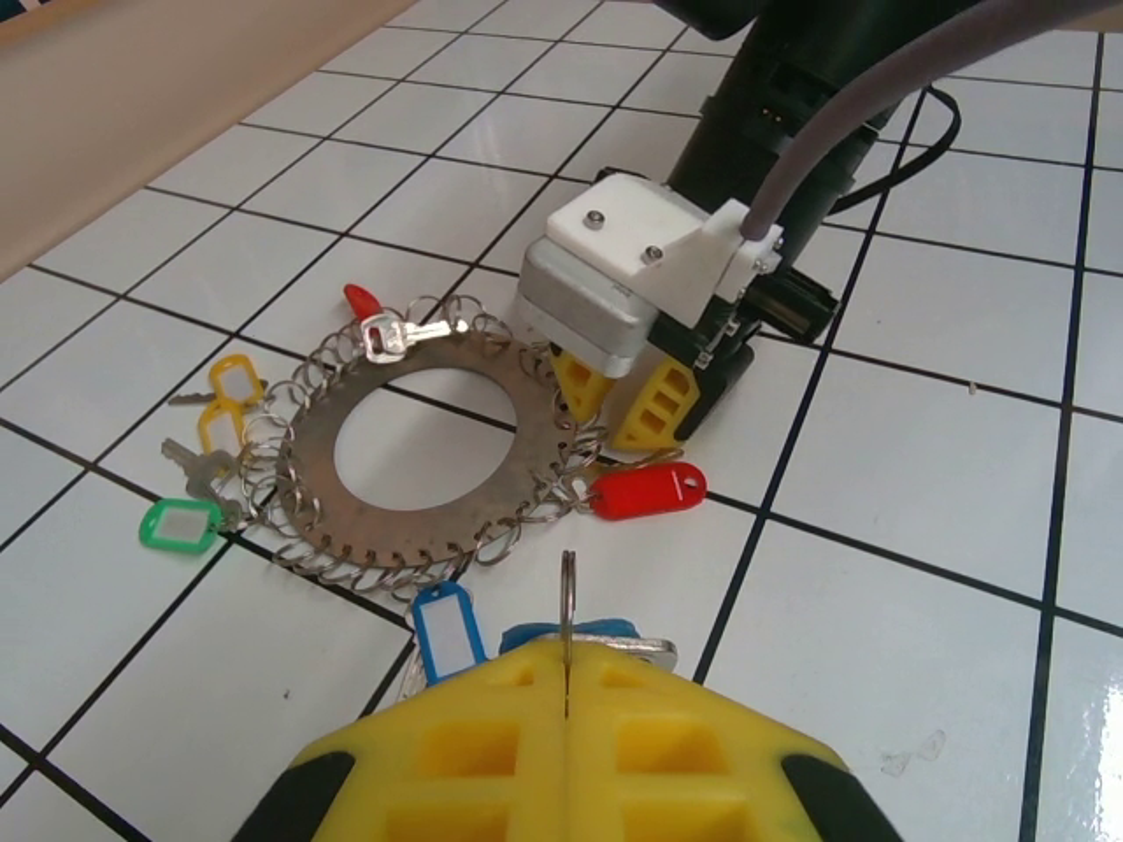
Suppose each object is pasted where the other one was. Is the red key at pixel (672, 486) now to the left or right of the green tag at pixel (178, 525)?
a) left b) right
a
Loading items starting from the right side of the image, is the green tag at pixel (178, 525) loaded after or before the red key at pixel (672, 486)?
a) after b) before
a
